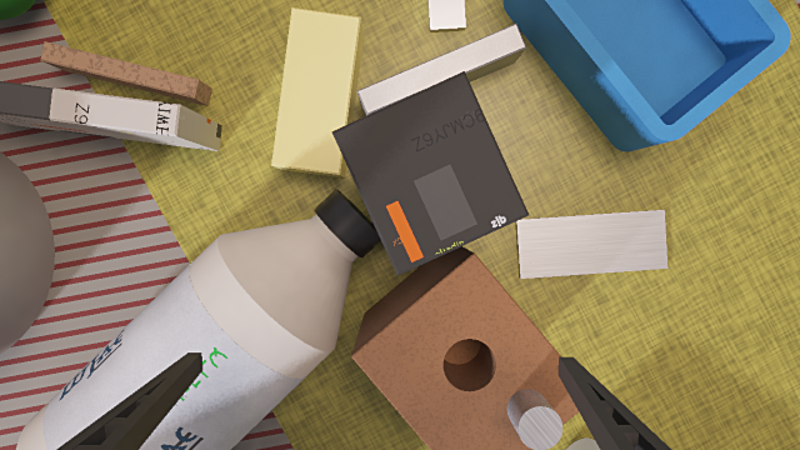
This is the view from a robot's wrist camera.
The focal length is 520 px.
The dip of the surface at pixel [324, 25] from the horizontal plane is 0 degrees.
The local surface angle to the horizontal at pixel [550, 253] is 0 degrees.
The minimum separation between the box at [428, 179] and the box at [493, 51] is 1.7 centimetres.
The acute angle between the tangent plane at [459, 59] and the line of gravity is 90 degrees.
